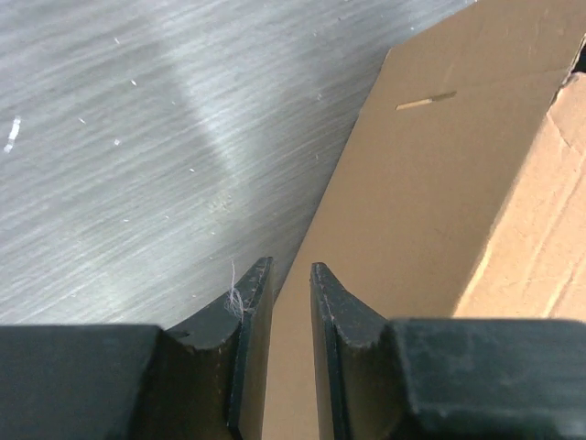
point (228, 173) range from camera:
0.282 m
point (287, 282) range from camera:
0.317 m
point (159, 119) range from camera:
0.256 m
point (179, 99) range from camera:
0.256 m
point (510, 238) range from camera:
0.135 m
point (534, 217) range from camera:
0.135 m
